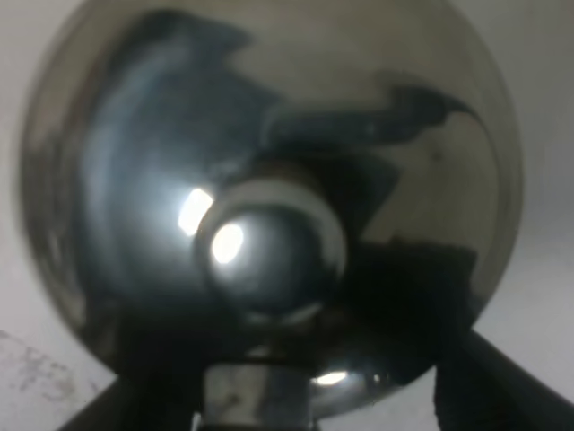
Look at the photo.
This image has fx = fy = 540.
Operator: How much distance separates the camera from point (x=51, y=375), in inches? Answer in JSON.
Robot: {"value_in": 7.2}
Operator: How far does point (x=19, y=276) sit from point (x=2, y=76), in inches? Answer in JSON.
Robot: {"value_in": 2.4}
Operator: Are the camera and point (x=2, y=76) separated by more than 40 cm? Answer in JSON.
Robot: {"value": false}
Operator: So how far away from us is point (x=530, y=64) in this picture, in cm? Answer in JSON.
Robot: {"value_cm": 17.1}
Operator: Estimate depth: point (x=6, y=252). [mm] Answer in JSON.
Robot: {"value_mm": 170}
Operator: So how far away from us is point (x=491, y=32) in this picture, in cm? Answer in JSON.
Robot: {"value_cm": 16.8}
